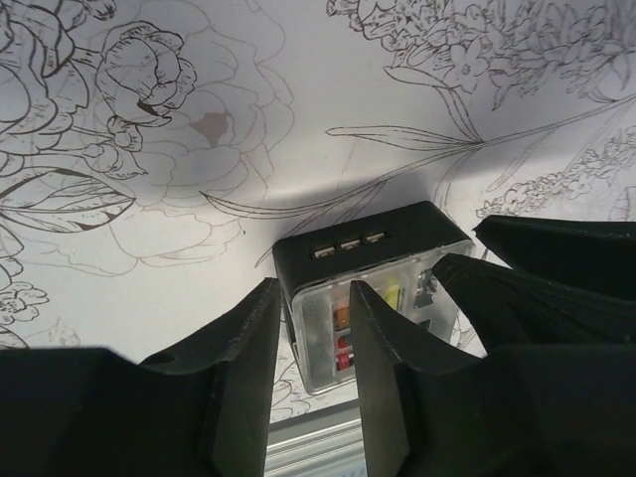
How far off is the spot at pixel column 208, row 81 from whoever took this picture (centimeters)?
about 13.1 centimeters
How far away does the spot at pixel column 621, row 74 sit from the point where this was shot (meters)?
about 0.193 meters
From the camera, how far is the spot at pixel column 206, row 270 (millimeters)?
about 179 millimeters
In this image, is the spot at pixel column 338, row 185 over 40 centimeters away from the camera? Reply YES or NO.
NO
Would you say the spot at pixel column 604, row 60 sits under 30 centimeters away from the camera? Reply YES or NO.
YES
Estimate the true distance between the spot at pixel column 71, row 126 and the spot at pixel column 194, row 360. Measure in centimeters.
about 9.8 centimeters
